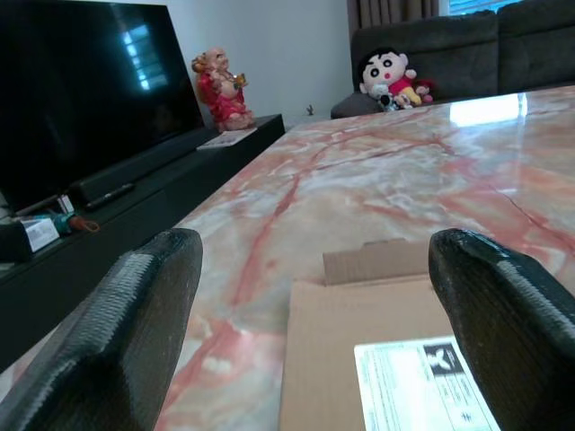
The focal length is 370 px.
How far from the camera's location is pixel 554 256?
273mm

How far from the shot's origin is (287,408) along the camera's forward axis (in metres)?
0.20

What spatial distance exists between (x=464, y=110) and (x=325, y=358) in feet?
2.17

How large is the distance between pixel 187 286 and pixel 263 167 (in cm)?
57.4

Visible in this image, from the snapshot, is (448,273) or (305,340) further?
(305,340)

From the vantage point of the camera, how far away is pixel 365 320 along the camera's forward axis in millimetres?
243

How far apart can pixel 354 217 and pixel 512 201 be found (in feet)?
0.52

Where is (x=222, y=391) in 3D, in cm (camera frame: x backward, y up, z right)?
(-22.5, -11.0, -4.3)

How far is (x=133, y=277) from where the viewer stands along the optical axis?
0.220 ft

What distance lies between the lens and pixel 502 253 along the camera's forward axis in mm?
76

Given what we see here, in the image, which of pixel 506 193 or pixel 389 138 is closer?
pixel 506 193

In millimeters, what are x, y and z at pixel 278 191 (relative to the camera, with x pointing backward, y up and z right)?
(-522, 34, -17)

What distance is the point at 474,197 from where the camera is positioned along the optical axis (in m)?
0.38

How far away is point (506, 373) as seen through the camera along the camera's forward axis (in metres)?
0.07

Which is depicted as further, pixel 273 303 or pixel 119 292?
pixel 273 303

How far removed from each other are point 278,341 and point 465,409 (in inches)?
4.82

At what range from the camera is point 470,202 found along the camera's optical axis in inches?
14.73
